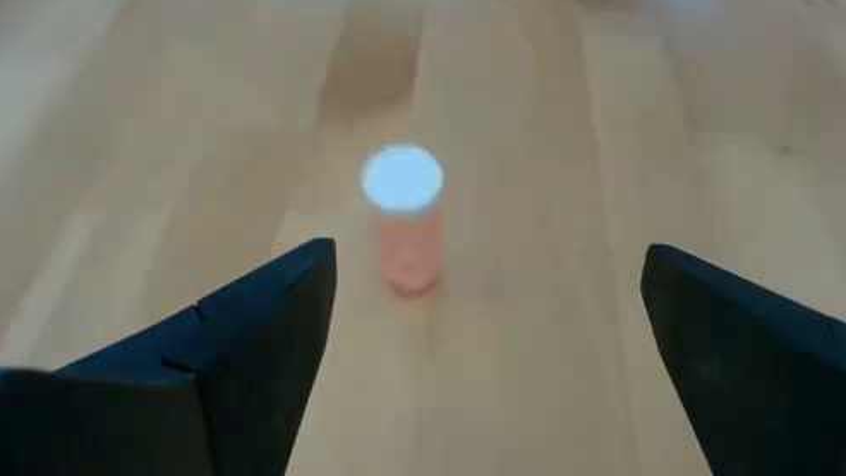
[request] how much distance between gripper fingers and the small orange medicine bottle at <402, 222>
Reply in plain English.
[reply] Distance from the fingertips to the small orange medicine bottle at <402, 222>: 7.2 centimetres.
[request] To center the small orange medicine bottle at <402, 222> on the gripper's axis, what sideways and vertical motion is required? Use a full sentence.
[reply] It's 2.3 centimetres left and 2.1 centimetres down in the gripper's frame.
